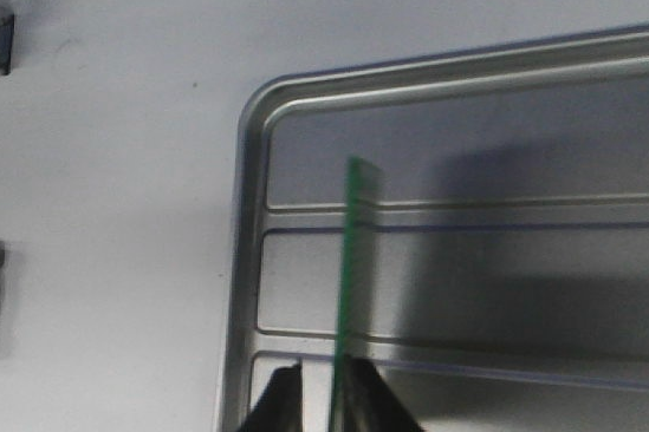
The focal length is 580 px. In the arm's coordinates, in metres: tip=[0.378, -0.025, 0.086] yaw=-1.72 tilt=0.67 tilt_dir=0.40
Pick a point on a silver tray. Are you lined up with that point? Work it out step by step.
Silver tray: pixel (532, 335)
Where the gripper would land if it went straight down: (419, 391)
Error right in the picture ≈ 0.035 m
Error up in the picture ≈ 0.016 m
Picture right, in the arm's axes = (cos(yaw), sin(yaw)) = (cos(-1.72), sin(-1.72)) = (-0.149, -0.989)
Picture up, in the arm's axes = (-sin(yaw), cos(yaw)) = (0.989, -0.149)
Move = error right × picture right + error up × picture up = 0.035 × (-0.149, -0.989) + 0.016 × (0.989, -0.149) = (0.011, -0.037) m
Goal = tip + move = (0.378, -0.025) + (0.011, -0.037) = (0.389, -0.062) m
Distance to move = √(0.011² + (-0.037)²) = 0.039 m
Lined up (within 0.02 m)? 0.039 ≥ 0.02, so no
